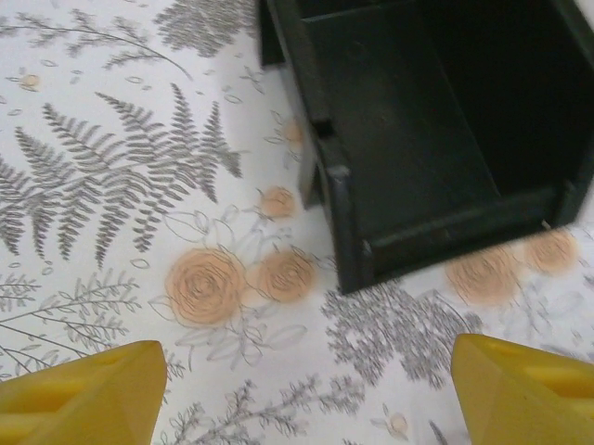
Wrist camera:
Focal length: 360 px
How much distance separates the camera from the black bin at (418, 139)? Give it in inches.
About 8.2 inches from the camera.

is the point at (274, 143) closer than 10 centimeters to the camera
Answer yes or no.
No.

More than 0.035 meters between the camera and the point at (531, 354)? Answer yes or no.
Yes.

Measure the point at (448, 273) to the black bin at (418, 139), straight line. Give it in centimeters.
About 7.8 centimeters, straight-line.

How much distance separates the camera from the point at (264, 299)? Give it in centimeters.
It's 18.5 centimeters away.

